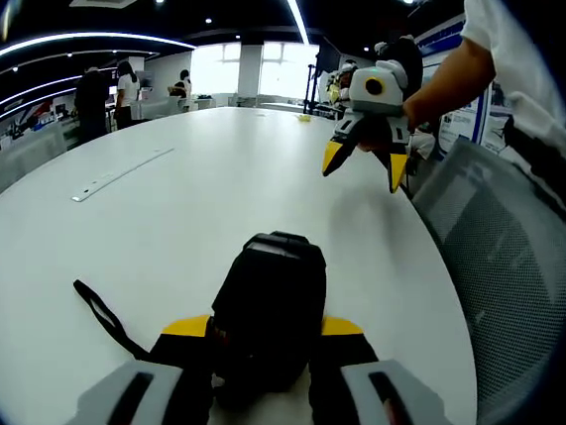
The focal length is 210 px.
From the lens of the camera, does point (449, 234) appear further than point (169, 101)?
No

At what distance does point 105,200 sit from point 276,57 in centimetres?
619.8

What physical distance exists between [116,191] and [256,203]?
0.794 ft

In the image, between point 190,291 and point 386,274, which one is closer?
point 190,291

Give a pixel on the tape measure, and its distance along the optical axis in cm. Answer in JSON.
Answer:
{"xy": [271, 301], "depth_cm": 7.1}

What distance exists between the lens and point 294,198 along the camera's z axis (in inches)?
12.23

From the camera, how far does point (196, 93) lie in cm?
529.7

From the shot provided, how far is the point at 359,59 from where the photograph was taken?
13.748 feet

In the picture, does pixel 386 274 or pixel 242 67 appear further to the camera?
pixel 242 67

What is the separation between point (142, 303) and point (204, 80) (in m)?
6.856

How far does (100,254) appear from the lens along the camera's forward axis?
15.7cm

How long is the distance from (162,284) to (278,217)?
15.8 centimetres

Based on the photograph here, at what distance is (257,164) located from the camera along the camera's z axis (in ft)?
1.358

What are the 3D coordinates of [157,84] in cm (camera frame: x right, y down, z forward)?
(-399.1, -424.5, 493.1)

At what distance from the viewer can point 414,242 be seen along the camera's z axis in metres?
0.255

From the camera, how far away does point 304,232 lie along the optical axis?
0.793 ft

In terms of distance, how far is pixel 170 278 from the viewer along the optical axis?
0.515 ft

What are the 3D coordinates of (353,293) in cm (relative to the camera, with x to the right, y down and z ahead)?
(6.5, 7.3, 17.3)
